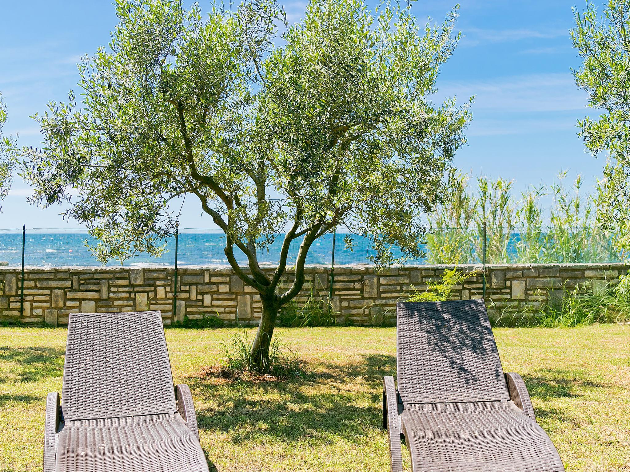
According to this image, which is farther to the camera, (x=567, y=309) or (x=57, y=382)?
(x=567, y=309)

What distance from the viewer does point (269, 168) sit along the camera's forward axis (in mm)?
5102

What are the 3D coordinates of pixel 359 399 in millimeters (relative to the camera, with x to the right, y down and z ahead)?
(442, 1641, 5219)

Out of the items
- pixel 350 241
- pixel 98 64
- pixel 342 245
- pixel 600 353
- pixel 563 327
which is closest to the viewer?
pixel 98 64

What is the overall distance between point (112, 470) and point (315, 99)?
129 inches

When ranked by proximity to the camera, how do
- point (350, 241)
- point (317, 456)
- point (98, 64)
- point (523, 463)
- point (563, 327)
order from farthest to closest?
point (563, 327) > point (350, 241) > point (98, 64) > point (317, 456) > point (523, 463)

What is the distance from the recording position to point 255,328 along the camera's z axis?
347 inches

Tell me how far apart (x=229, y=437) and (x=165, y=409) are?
759 millimetres

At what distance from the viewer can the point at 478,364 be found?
4195 mm

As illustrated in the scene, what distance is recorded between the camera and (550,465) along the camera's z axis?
288 centimetres

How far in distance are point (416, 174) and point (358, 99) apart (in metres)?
0.95

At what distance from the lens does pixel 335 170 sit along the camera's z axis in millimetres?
4762

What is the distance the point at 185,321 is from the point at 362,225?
4856 millimetres

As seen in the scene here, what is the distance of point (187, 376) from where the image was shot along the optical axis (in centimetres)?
599

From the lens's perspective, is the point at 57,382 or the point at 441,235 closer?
the point at 57,382

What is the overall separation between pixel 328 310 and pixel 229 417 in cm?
446

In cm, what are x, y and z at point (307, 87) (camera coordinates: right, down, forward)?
(-7, -132, 462)

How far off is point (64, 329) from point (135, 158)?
528 cm

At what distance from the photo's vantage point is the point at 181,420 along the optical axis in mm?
3510

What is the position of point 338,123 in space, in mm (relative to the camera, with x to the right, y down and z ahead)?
(218, -1048, 4828)

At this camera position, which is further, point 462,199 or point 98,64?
point 462,199

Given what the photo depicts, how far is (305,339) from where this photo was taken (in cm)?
794

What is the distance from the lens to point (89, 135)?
484cm
